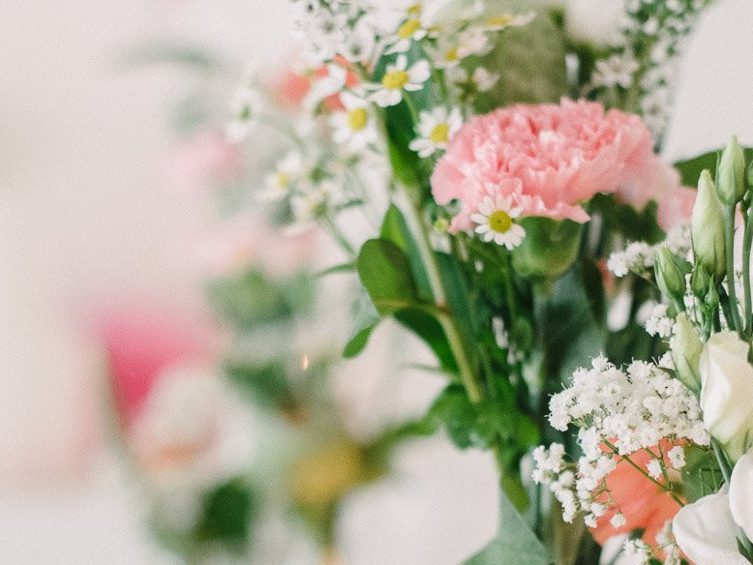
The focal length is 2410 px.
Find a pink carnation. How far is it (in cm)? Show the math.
Location: (556, 163)
Endpoints: (440, 161), (674, 171)
Span in pixels = √((674 - 440)² + (171 - 161)²) = 234 px
True span ≈ 7.1 cm
Depth = focal length · true span / span in pixels = 2410 · 7.1 / 234 = 73.1 cm
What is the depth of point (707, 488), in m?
0.716
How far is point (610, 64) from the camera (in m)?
0.780
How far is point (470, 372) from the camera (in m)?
0.794
